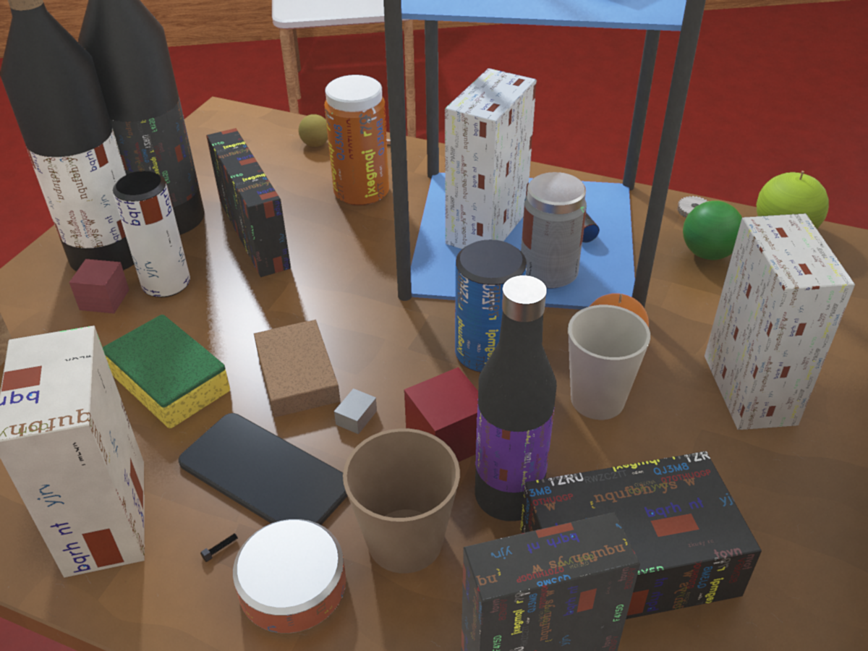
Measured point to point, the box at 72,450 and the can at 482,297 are 371 mm apart.
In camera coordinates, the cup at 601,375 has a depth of 781 mm.
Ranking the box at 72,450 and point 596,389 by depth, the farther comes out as point 596,389.
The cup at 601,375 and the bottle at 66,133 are 576 mm apart.
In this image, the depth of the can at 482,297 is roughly 808 mm.
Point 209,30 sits 3546 mm from the camera.
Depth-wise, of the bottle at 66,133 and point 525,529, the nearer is point 525,529.
